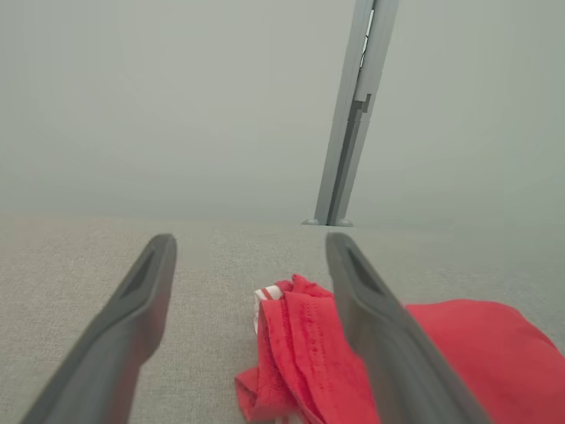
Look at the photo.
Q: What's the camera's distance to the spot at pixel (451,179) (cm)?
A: 80.4 cm
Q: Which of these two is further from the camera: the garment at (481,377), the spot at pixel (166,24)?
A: the spot at pixel (166,24)
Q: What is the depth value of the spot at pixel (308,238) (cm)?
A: 44.5 cm
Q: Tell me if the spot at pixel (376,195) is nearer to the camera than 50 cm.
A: no
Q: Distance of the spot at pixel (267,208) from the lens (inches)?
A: 30.1 in
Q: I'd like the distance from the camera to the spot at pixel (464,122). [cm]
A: 75.6 cm
